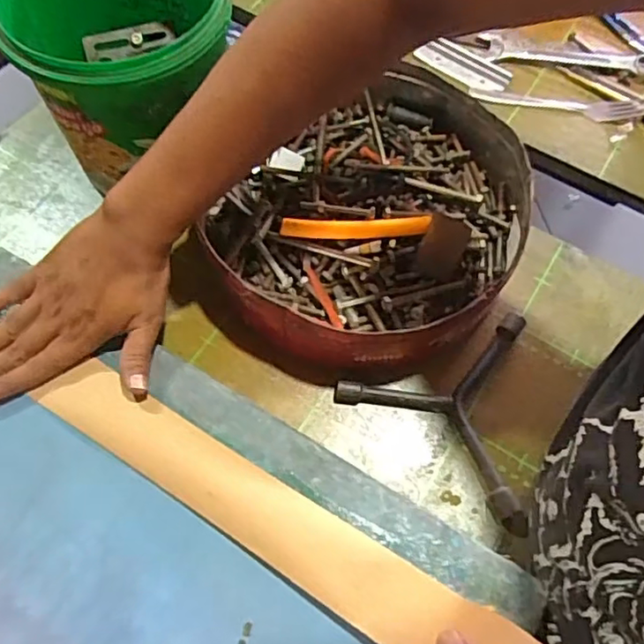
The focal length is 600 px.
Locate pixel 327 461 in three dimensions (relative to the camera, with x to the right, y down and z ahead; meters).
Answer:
(0.004, 0.097, 0.414)

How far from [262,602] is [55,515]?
14.7 centimetres

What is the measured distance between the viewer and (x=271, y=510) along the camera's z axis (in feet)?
1.265

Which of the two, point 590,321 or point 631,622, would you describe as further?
point 590,321

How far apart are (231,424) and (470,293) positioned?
0.729 ft

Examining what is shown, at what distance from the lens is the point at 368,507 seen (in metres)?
0.399

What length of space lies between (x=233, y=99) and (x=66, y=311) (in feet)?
0.614

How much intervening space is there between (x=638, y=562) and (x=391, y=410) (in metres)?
0.204

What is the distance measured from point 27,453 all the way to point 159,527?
0.106m

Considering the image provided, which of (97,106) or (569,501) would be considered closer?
(569,501)

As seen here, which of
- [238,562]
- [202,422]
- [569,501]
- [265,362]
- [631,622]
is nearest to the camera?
[631,622]

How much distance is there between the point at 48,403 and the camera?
0.422 m

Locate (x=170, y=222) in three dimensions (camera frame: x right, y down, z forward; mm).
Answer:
(-101, -66, 401)

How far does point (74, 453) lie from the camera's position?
40.8cm

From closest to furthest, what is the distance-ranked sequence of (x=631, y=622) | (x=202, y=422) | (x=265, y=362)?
1. (x=631, y=622)
2. (x=202, y=422)
3. (x=265, y=362)

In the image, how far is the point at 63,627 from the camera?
1.194 feet

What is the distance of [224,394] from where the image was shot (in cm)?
43.0

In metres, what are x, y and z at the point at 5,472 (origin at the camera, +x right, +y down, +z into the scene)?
(-0.213, 0.101, 0.403)

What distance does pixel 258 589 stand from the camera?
377mm

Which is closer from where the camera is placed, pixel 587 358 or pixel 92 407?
pixel 92 407

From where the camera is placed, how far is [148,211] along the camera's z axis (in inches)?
15.63

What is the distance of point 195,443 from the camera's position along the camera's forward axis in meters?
0.410

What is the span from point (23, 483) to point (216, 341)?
0.168 meters
